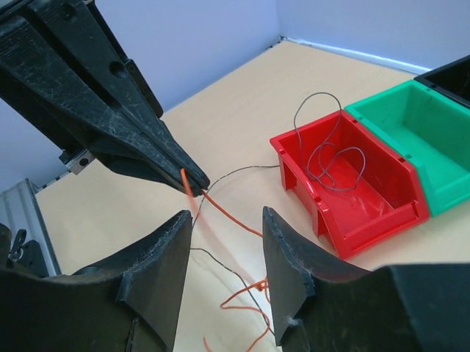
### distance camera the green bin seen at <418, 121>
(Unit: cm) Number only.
44

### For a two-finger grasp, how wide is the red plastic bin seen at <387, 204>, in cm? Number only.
13

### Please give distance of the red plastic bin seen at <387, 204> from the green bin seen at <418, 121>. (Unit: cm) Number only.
15

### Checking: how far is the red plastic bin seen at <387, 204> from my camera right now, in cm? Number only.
38

